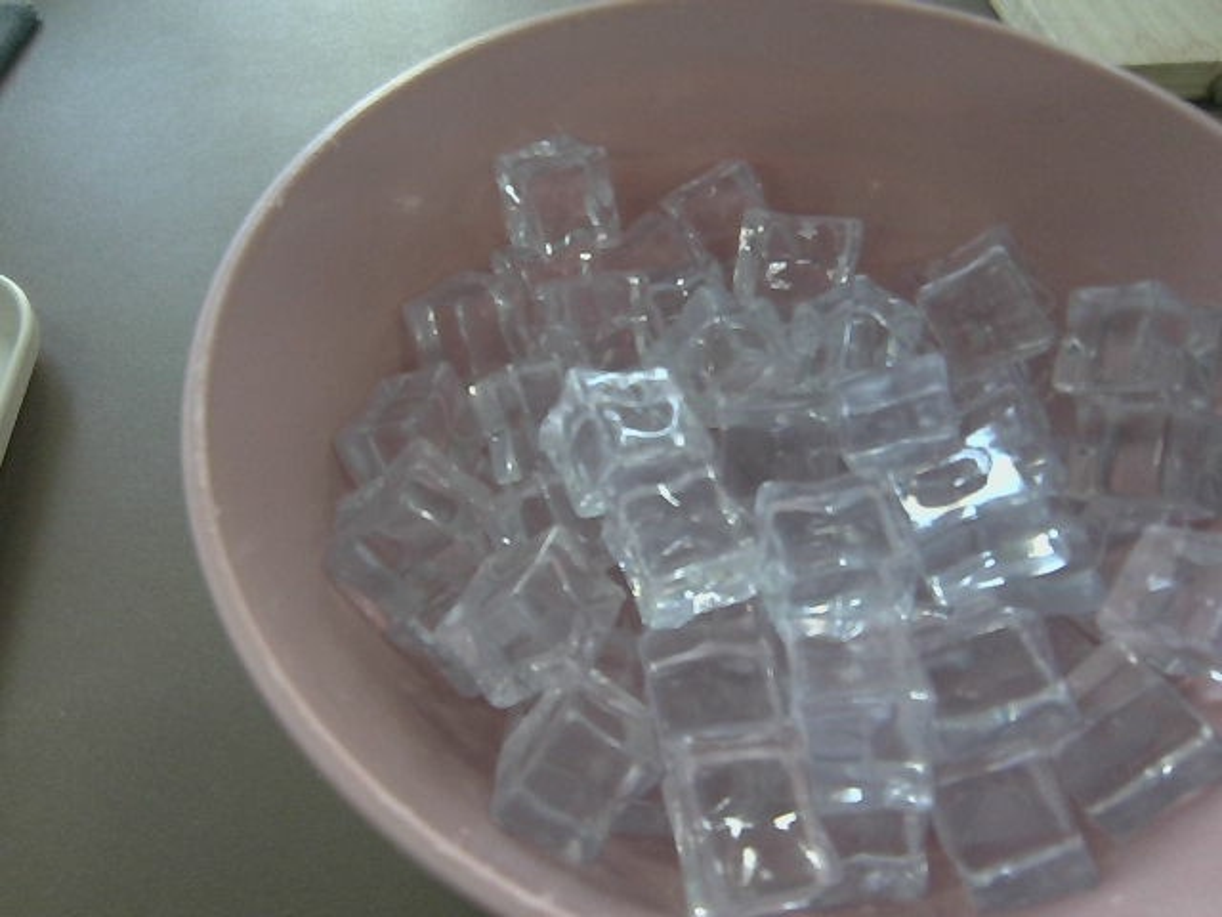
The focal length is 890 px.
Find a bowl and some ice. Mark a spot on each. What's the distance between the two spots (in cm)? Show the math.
Bowl: at (913, 119), depth ~ 21.8 cm
Ice: at (554, 182), depth ~ 22.0 cm
Gap across the image ~ 9.0 cm
Depth gap = 22.0 - 21.8 = 0.2 cm
Distance = sqrt(gap across the image**2 + depth gap**2) = sqrt(9.0**2 + 0.2**2) = 9.0 cm
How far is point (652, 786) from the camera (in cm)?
15.9
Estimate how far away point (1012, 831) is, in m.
0.154
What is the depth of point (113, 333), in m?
0.275
